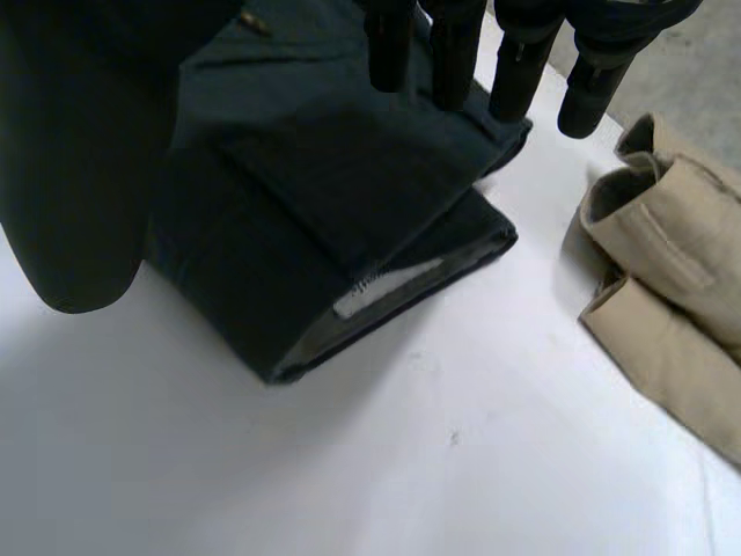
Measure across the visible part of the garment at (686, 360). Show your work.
Actual size ≈ 4.3 cm
Edge pixels: (651, 399), (707, 338)
Apparent size = sqrt((707 - 651)^2 + (399 - 338)^2) = 83 px
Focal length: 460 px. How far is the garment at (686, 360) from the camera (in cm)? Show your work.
Distance from the camera = focal length * actual size / apparent size = 460 * 4.3 / 83 = 23.8 cm
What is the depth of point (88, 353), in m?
0.125
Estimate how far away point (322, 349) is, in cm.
15.5
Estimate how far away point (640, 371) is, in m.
0.233
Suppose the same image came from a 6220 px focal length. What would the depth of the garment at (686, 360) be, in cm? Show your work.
Distance from the camera = focal length * actual size / apparent size = 6220 * 4.3 / 83 = 322.2 cm
